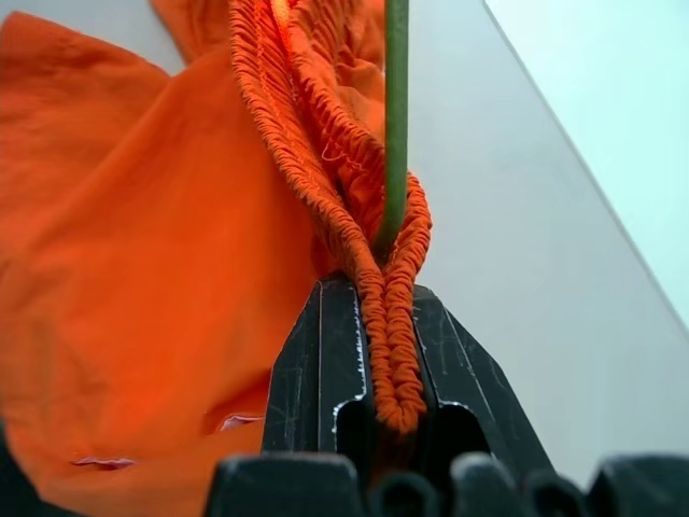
Q: Compute the depth of the gathered waistband at pixel (389, 269) in camera coordinates. In m, please.
A: 0.073 m
Q: Point (47, 260) — depth? In m, please.
A: 0.183 m
Q: Looking at this photo, what's the depth of point (193, 115)? In m, please.
A: 0.212 m
Q: When you look at this photo, can you tell me which of the two, point (347, 229) or point (68, 316), is positioned farther away from the camera that took it?
A: point (68, 316)
